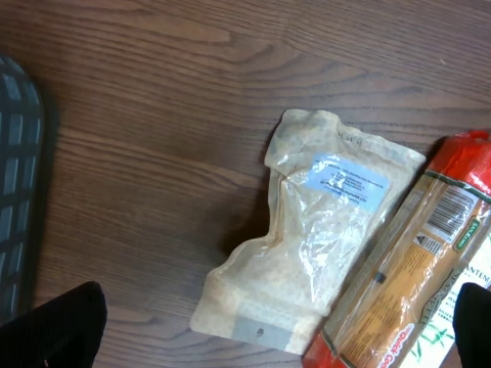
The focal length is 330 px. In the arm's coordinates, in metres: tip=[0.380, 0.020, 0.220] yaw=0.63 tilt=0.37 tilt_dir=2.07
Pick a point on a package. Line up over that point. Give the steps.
Package: at (342, 172)
Where the gripper would land: (261, 198)
Offset right in the picture: about 0.068 m
Offset up in the picture: about 0.029 m
Picture right, in the arm's axes = (cos(yaw), sin(yaw)) = (cos(0.63), sin(0.63)) = (0.808, 0.589)
Picture up, in the arm's axes = (-sin(yaw), cos(yaw)) = (-0.589, 0.808)
Move = offset right * picture right + offset up * picture up = 0.068 * (0.808, 0.589) + 0.029 * (-0.589, 0.808) = (0.038, 0.063) m
Target = tip + move = (0.380, 0.020) + (0.038, 0.063) = (0.418, 0.083) m
Length of the move = sqrt(0.038^2 + 0.063^2) = 0.074 m
Already lined up (within 0.02 m)? 0.074 >= 0.02, so no
